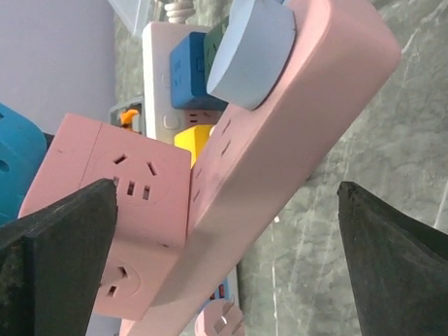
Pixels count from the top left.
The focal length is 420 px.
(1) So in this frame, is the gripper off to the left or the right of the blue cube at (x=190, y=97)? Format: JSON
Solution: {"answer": "right"}
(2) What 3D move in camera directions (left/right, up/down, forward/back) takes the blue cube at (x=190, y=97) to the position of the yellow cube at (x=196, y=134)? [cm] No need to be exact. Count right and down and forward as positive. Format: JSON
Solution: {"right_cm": 1, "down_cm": 3, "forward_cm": -1}
